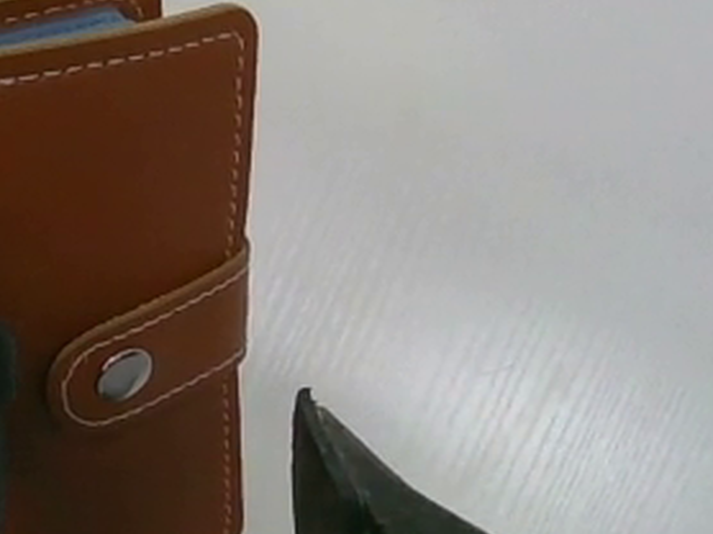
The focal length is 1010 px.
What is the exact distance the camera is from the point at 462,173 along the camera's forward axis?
38.7 cm

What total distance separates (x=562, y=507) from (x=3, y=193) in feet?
0.953

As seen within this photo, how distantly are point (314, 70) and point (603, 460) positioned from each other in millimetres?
178

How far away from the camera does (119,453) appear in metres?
0.162

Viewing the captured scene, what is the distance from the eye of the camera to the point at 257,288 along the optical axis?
372mm

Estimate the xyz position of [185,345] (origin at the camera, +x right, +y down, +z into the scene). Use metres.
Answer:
(-0.027, 0.012, 0.159)

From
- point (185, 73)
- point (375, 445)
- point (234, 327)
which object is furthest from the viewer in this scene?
point (375, 445)

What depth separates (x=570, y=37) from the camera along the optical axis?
1.312ft

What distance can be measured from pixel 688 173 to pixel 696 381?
7.7 centimetres

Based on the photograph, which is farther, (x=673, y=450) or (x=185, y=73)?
(x=673, y=450)

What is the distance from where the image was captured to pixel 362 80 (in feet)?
1.274

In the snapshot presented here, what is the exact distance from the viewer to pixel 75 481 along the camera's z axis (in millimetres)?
158

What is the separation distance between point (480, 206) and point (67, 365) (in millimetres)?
260

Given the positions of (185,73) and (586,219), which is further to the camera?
(586,219)

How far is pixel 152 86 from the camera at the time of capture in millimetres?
133

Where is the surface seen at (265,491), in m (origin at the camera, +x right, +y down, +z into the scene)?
(-0.033, 0.081, 0.362)

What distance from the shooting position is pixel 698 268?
392mm

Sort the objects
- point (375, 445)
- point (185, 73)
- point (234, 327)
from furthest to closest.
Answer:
point (375, 445) > point (234, 327) > point (185, 73)

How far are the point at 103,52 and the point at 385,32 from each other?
27.6cm

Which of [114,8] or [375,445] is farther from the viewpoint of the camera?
[375,445]

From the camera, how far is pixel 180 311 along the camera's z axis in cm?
15.4

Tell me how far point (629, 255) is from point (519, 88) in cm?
7.4

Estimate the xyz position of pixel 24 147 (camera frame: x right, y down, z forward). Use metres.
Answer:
(-0.042, -0.015, 0.124)
